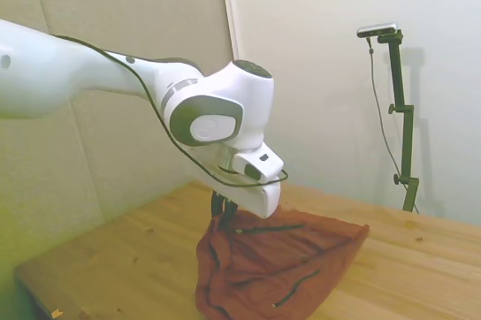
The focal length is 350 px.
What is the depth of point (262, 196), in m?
0.61
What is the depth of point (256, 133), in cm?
57.8
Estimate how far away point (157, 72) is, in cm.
56.4
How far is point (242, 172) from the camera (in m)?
0.59
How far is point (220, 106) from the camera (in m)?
0.51
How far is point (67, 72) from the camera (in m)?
0.41
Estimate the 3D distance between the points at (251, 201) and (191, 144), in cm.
17.2
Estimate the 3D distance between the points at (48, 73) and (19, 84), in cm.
2.9
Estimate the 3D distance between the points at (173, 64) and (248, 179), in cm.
23.4
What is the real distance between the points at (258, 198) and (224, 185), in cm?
7.5
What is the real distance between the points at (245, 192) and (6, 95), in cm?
38.1
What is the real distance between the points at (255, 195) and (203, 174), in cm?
11.8
